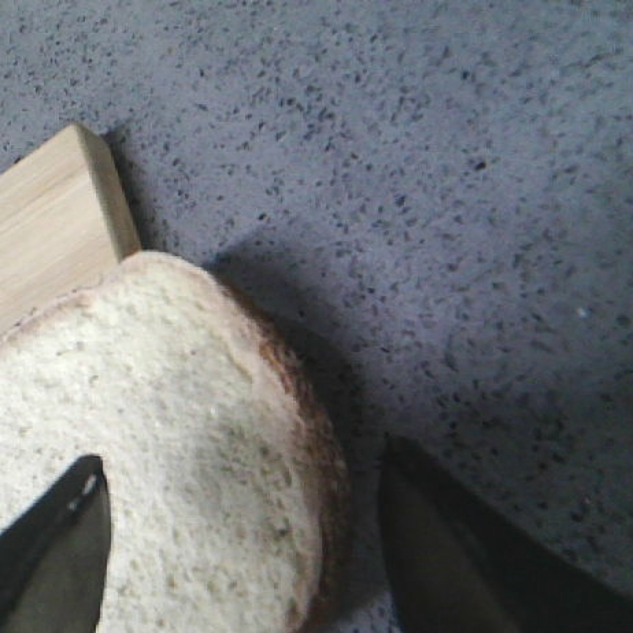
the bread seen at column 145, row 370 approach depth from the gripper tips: 4.7 cm
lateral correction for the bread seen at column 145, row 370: Left
